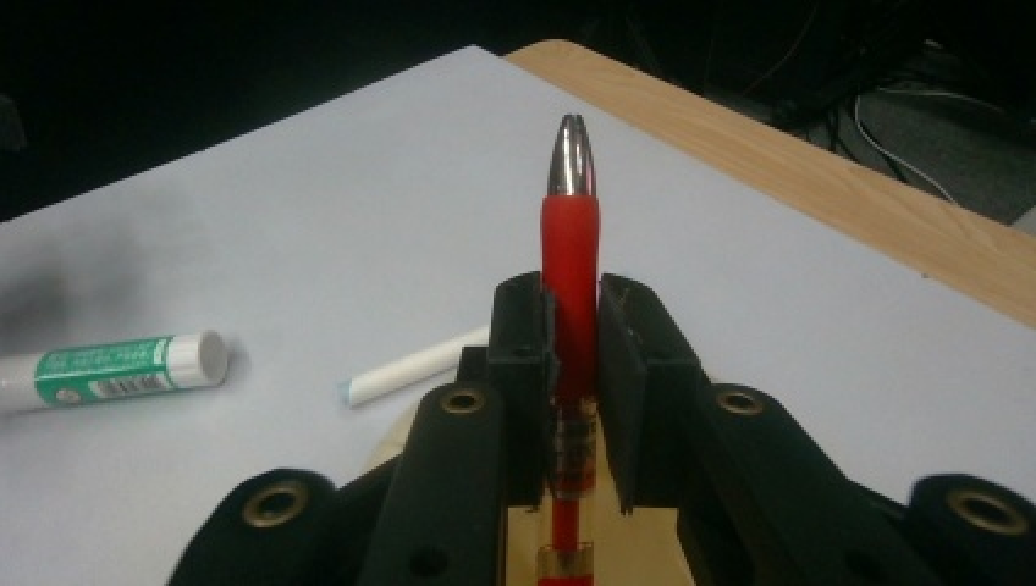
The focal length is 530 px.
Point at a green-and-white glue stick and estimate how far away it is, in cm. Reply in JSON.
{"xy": [67, 377], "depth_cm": 22.8}
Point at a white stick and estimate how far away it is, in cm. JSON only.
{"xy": [436, 360], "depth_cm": 23.6}
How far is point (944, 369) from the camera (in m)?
0.223
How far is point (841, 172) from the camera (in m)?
0.352
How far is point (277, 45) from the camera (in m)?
0.521
